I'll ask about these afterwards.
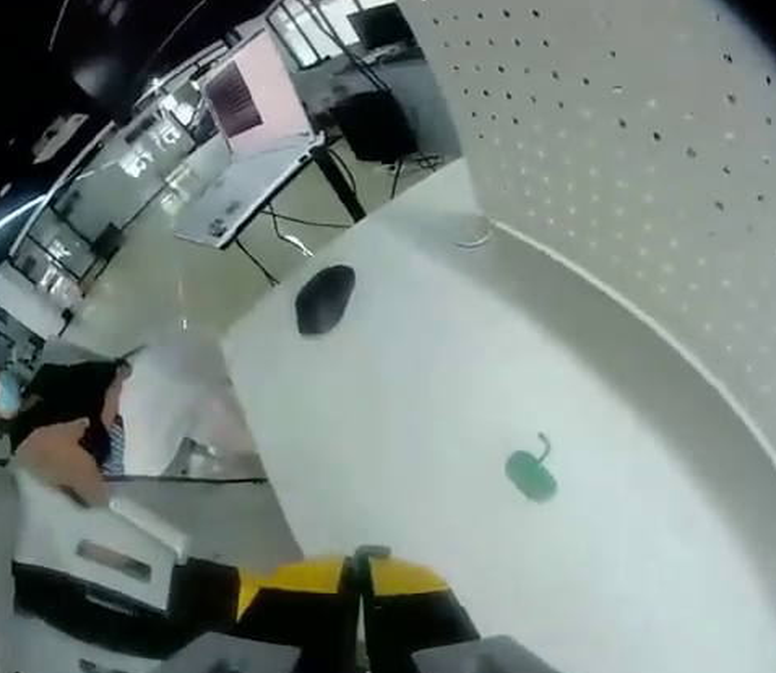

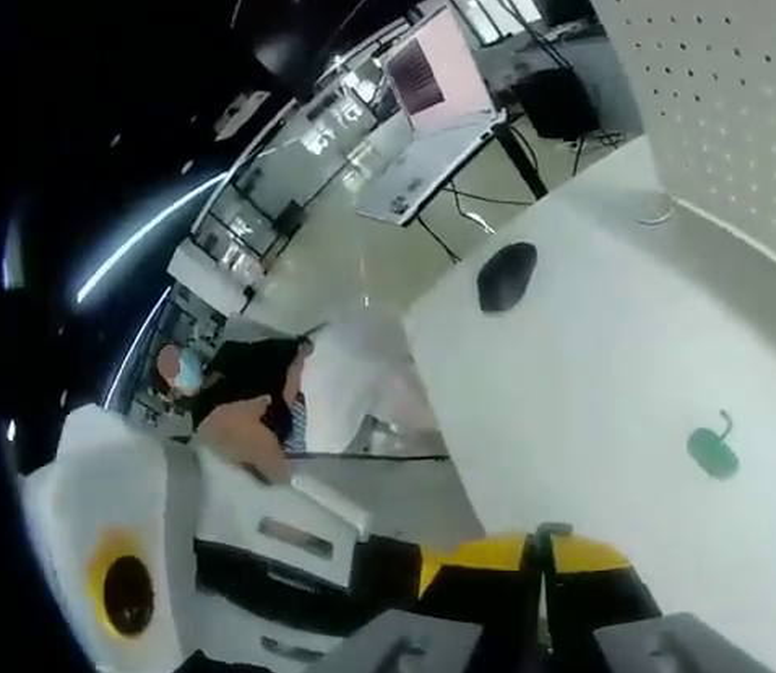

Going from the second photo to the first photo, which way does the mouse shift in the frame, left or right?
left
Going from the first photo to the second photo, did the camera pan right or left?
left
